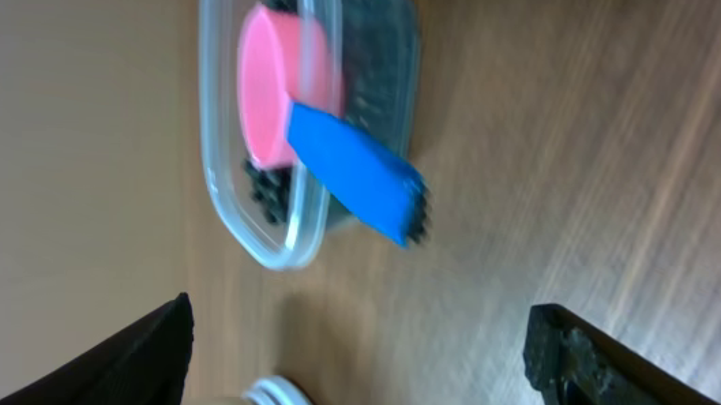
the pink scoop left or right of hand: Left.
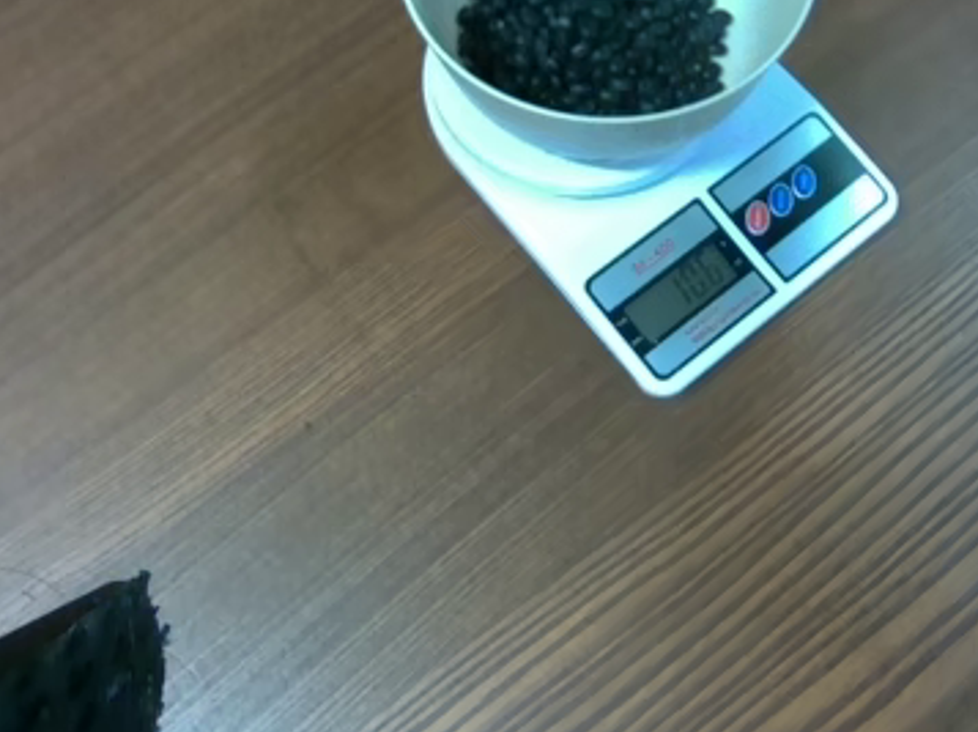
the small white scale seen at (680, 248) left or right of hand: Right.
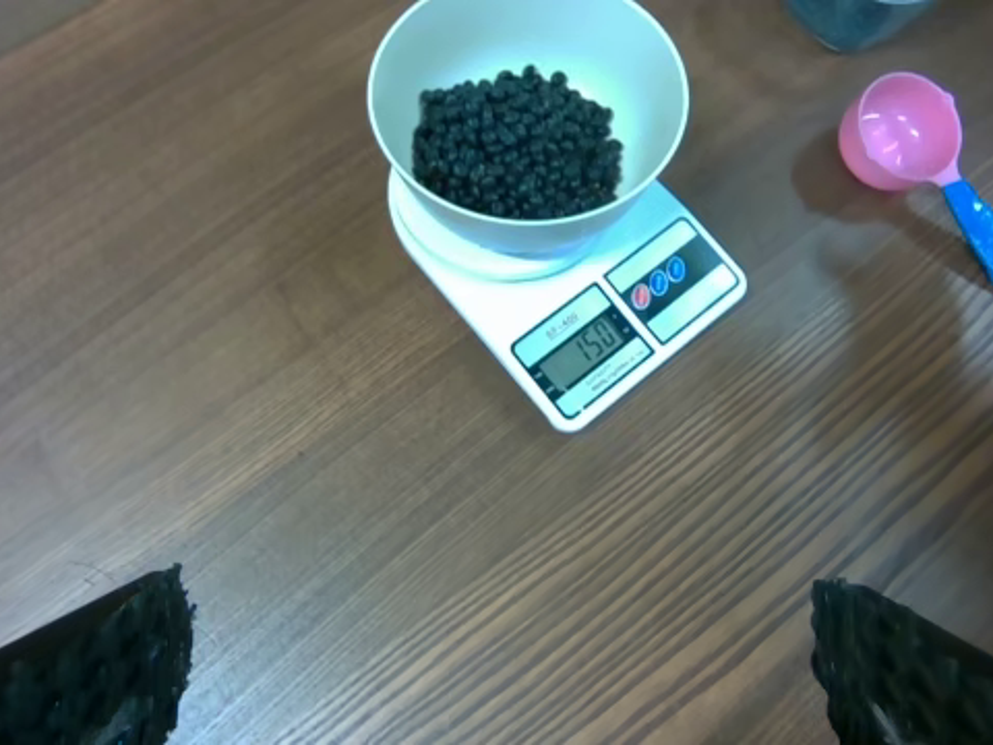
the scale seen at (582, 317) left or right of hand: Right.
